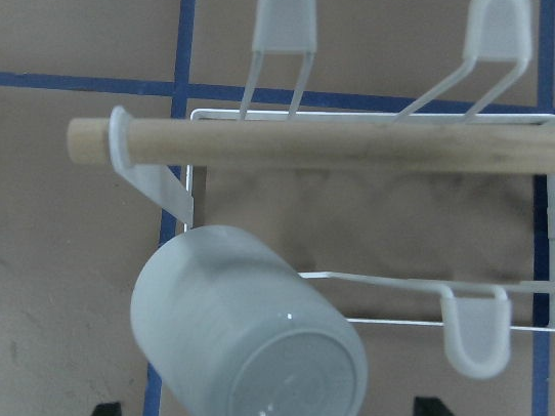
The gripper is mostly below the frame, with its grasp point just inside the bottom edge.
State the distance between the gripper fingertips and the grey IKEA cup @ (248, 352).
2.1 cm
